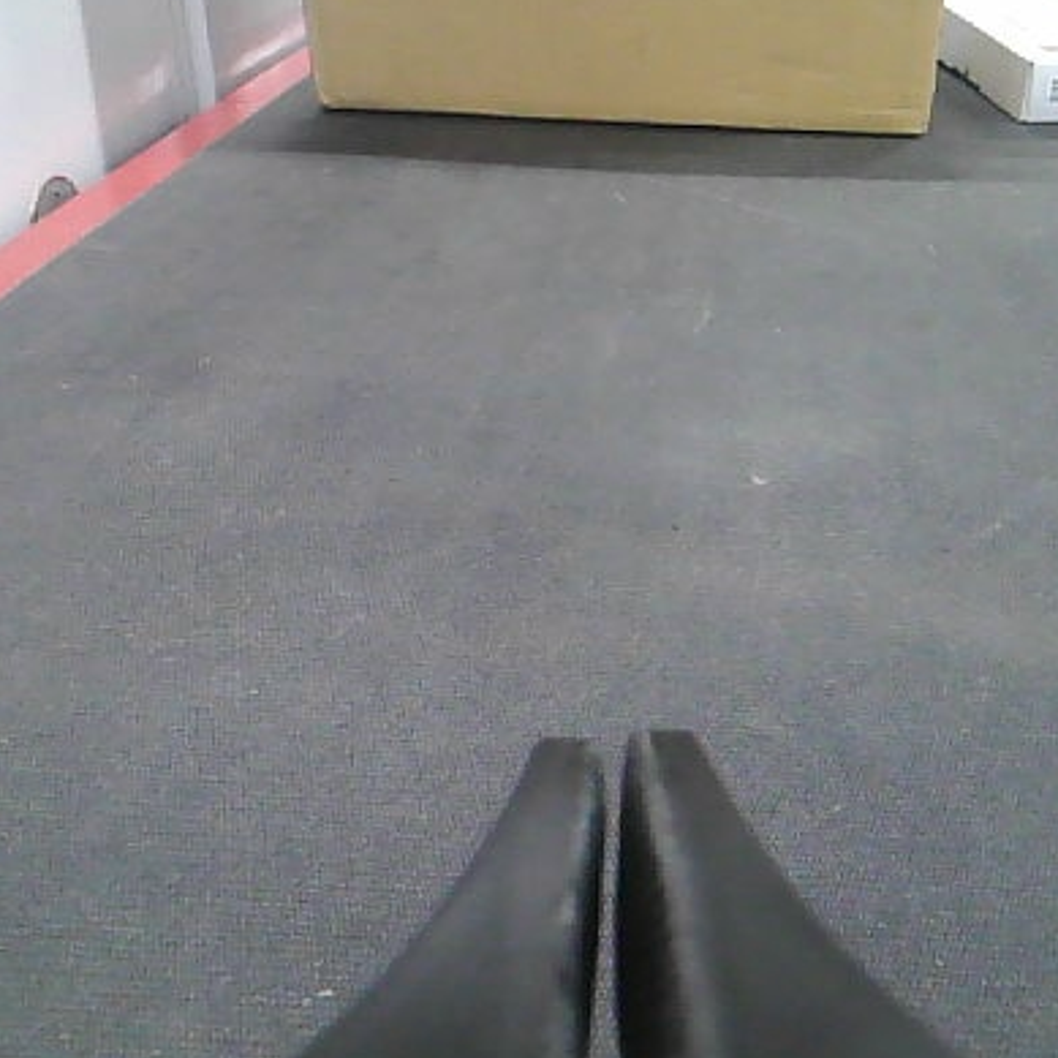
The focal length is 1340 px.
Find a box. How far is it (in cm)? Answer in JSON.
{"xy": [743, 12], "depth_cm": 95.4}
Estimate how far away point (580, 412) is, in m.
0.566
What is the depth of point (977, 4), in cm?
120.4
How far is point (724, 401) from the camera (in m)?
0.576
